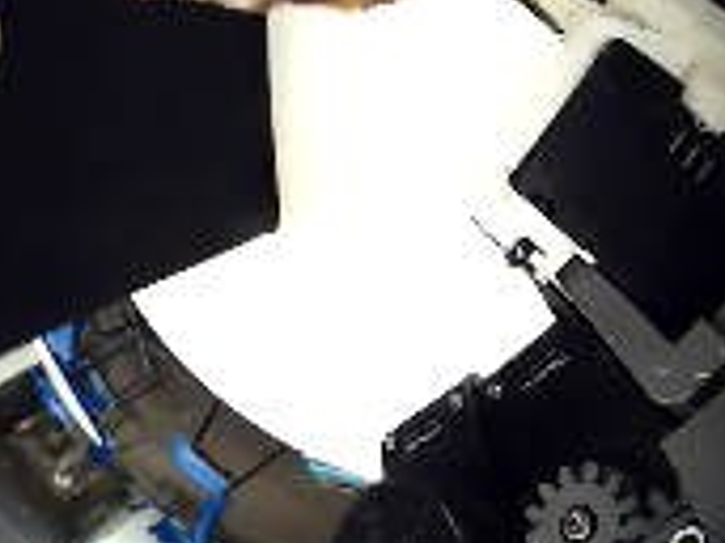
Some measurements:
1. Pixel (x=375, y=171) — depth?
Close to 8.7 inches.
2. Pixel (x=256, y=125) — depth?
Close to 8.6 inches.
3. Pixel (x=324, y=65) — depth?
Close to 8.0 inches.
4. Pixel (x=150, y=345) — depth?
Close to 87.9 inches.
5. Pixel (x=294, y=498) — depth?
Close to 88.3 inches.
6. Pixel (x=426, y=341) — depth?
Close to 10.2 inches.
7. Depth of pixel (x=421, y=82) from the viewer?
It's about 7.2 inches away.
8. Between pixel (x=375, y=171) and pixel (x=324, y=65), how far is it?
My estimate is 3.5 inches.
